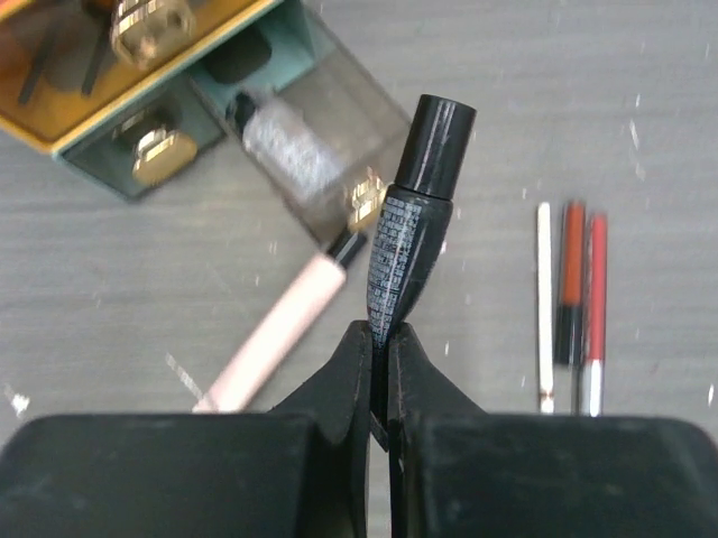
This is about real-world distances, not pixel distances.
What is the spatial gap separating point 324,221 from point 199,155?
0.119m

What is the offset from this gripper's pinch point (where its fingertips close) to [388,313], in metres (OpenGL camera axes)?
(0.001, 0.009, 0.026)

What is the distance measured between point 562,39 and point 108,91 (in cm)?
28.9

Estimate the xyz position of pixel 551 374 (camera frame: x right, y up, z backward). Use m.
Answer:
(0.115, -0.063, -0.282)

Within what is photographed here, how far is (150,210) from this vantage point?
0.331m

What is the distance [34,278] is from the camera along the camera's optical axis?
0.328 meters

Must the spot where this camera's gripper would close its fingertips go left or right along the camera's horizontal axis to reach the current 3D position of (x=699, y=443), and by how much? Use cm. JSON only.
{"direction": "right", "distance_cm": 1.7}

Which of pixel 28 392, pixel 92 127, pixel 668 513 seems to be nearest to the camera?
pixel 668 513

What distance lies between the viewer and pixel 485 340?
29.4 centimetres

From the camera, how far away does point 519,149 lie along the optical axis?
0.317m

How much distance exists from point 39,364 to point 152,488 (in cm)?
34.4

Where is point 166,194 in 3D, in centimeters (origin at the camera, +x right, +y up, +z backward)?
(-12.8, 5.0, -33.2)

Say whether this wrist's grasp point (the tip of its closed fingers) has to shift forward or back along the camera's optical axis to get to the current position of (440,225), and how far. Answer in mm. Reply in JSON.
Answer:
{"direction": "back", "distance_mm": 32}

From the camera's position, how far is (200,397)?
303 millimetres

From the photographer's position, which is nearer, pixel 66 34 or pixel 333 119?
pixel 66 34

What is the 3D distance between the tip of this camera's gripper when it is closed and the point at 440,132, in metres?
0.065

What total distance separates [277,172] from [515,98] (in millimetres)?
169

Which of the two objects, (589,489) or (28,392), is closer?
(589,489)

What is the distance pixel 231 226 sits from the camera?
32.4 cm

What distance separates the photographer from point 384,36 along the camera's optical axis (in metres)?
0.344

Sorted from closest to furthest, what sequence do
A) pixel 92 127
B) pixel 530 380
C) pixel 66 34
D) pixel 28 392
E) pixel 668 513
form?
pixel 668 513 < pixel 66 34 < pixel 92 127 < pixel 530 380 < pixel 28 392

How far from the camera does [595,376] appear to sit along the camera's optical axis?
0.274 metres

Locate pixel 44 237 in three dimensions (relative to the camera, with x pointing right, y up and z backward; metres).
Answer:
(-0.208, 0.021, -0.334)

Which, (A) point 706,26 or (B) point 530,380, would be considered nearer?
(B) point 530,380

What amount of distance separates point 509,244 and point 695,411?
0.148 m

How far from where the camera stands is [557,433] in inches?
1.26

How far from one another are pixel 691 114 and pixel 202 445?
382mm
